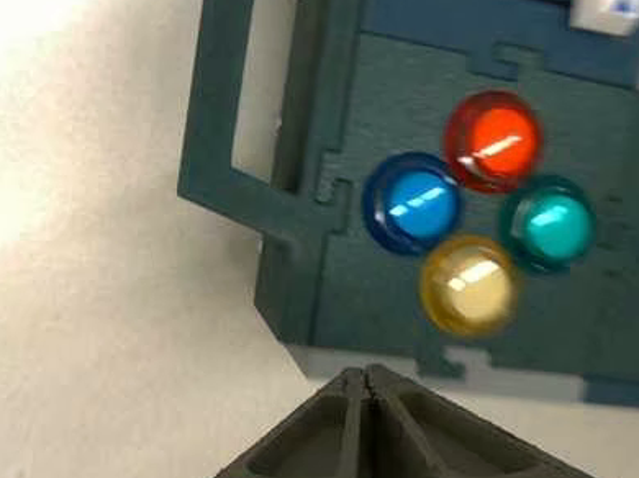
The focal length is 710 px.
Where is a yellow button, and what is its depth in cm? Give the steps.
Location: (469, 285)
Edges: (468, 234), (468, 336)
Apparent span = 336 - 234 = 102 px
Real span: about 3.5 cm
Depth = focal length * real span / apparent span = 710 * 3.5 / 102 = 24.4 cm
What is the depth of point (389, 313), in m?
0.239
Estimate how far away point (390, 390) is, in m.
0.120
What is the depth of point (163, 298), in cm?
30.4
